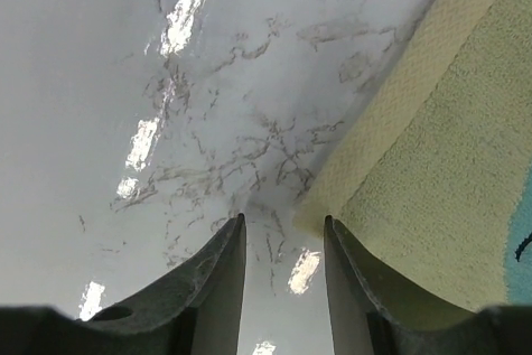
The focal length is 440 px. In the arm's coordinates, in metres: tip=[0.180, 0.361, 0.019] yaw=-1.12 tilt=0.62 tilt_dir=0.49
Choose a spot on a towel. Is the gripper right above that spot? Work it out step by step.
Towel: pixel (491, 173)
Where the gripper would land: (284, 221)
Error right in the image ≈ 0.072 m
Error up in the image ≈ 0.017 m
Image right, in the arm's axes = (cos(yaw), sin(yaw)) = (cos(-1.12), sin(-1.12)) = (0.436, -0.900)
Image up, in the arm's axes = (-sin(yaw), cos(yaw)) = (0.900, 0.436)
Move = error right · image right + error up · image up = 0.072 · (0.436, -0.900) + 0.017 · (0.900, 0.436) = (0.047, -0.057) m
New position = tip + move = (0.180, 0.361) + (0.047, -0.057) = (0.227, 0.304) m
Length of the move = √(0.047² + (-0.057)²) = 0.074 m
Lined up (within 0.02 m)? 0.074 ≥ 0.02, so no
